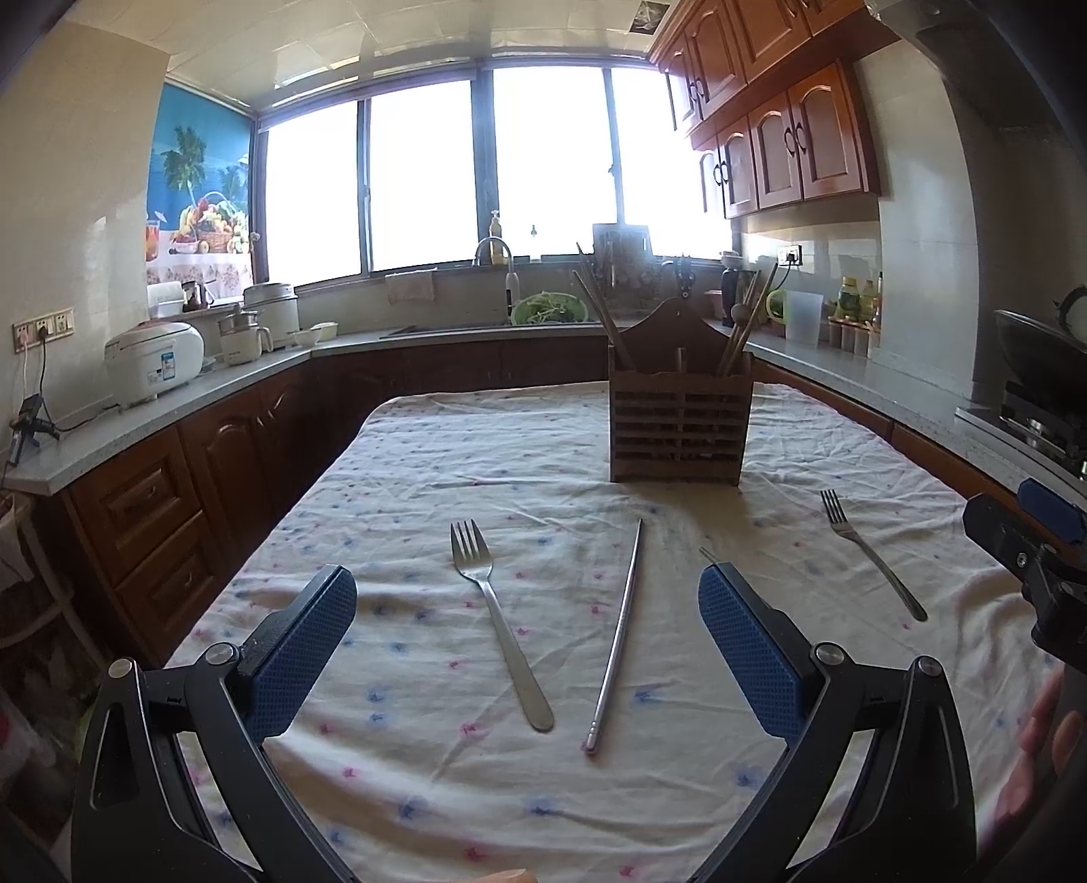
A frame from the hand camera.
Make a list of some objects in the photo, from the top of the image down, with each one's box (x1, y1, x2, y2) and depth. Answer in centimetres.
1. seasoning bottle: [836, 276, 861, 322]; 101.8 cm
2. seasoning bottle: [859, 279, 877, 323]; 94.9 cm
3. white rice cooker: [243, 283, 300, 349]; 150.0 cm
4. translucent plastic pitcher: [784, 291, 823, 346]; 97.1 cm
5. green vegetable basket: [511, 292, 588, 325]; 162.2 cm
6. white electric kettle: [218, 307, 274, 366]; 125.0 cm
7. wooden utensil holder: [609, 347, 753, 485]; 39.3 cm
8. silver fork: [821, 490, 928, 622]; 30.8 cm
9. metal chopstick: [584, 519, 643, 755]; 16.1 cm
10. silver fork: [450, 520, 554, 732]; 31.3 cm

